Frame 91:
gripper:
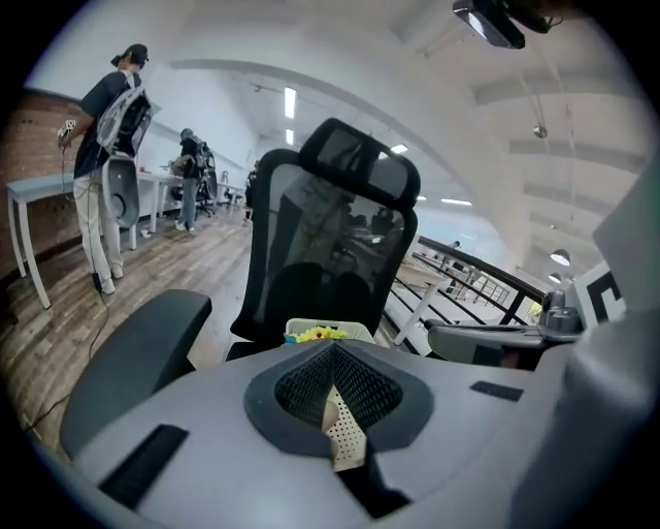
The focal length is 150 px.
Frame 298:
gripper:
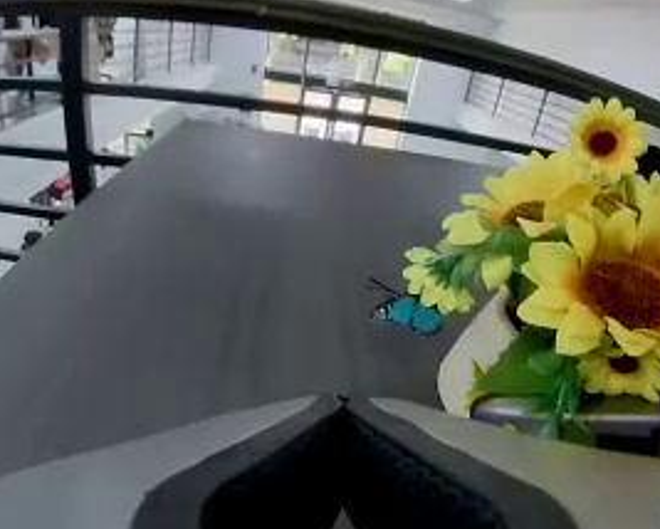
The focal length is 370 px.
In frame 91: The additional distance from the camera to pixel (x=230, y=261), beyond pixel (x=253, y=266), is 1.25 metres.
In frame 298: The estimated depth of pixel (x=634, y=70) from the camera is 3.56 metres.
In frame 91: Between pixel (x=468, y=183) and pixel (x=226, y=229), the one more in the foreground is pixel (x=468, y=183).
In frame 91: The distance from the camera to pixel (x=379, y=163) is 0.40 metres.
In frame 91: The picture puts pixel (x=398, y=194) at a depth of 0.44 metres.
